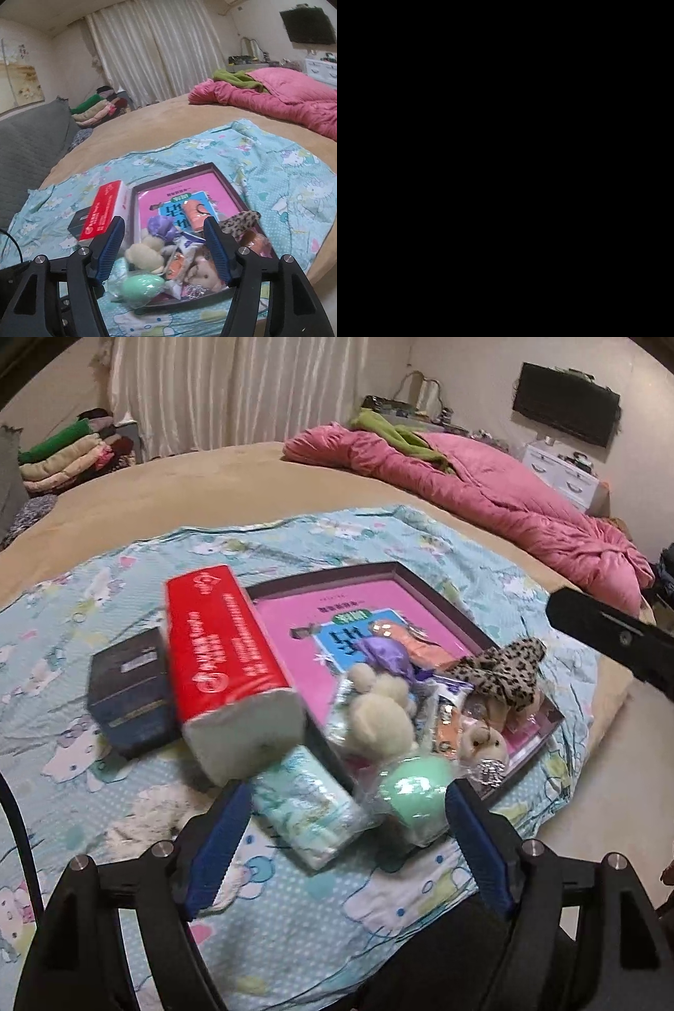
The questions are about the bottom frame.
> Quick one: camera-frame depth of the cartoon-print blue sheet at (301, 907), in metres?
0.162 m or so.
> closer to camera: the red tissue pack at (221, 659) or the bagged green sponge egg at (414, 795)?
That's the bagged green sponge egg.
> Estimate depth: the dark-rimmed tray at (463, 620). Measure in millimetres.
Around 353 mm.
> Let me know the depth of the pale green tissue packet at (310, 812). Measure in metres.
The camera is 0.188 m from the pale green tissue packet at (310, 812).
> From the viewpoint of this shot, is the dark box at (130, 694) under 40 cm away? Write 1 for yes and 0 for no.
1
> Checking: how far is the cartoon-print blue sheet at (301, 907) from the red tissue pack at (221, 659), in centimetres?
16.7 cm
